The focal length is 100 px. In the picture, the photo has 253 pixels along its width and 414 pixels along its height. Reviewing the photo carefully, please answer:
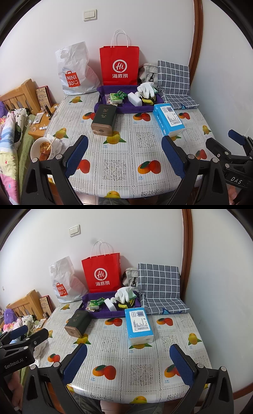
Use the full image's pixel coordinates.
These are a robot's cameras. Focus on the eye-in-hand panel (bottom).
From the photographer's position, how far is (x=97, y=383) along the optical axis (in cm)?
25.4

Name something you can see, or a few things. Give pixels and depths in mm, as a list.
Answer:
- desk (142, 370): 290 mm
- tissue pack (139, 325): 363 mm
- purple tray (109, 313): 464 mm

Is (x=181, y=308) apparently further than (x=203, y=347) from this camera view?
Yes

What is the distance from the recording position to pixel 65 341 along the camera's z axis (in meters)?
0.380

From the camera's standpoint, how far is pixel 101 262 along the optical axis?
0.506 meters

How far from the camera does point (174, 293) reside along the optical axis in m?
0.553

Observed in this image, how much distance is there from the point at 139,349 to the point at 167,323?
0.192 metres

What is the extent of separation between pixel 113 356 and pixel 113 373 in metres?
0.064

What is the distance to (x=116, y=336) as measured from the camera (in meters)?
0.400

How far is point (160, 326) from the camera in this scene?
16.78 inches

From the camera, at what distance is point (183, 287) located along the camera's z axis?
2.265ft

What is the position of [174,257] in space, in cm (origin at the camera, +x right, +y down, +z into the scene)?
(34.8, -44.3, 57.9)

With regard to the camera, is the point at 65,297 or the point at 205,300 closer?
the point at 205,300

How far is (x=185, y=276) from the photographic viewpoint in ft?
2.059

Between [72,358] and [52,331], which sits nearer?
[72,358]

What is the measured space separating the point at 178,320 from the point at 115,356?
348 mm

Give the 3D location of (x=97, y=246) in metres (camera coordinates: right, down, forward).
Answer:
(-0.215, -0.488, 0.527)

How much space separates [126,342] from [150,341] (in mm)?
94
